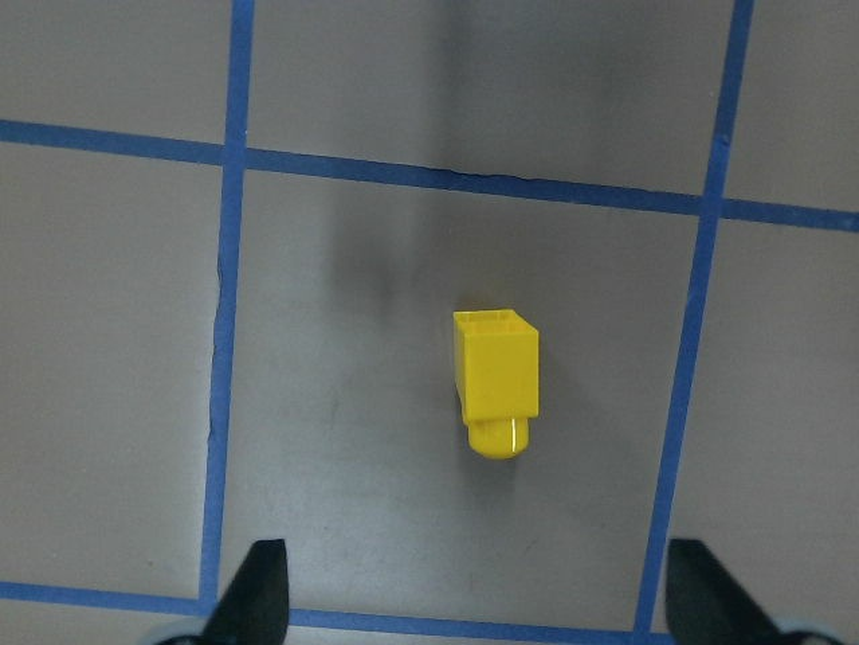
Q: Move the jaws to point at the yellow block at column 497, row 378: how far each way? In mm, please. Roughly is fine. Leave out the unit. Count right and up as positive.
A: (13, 24)
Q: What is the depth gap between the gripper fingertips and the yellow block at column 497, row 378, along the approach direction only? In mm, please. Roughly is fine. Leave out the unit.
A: 102
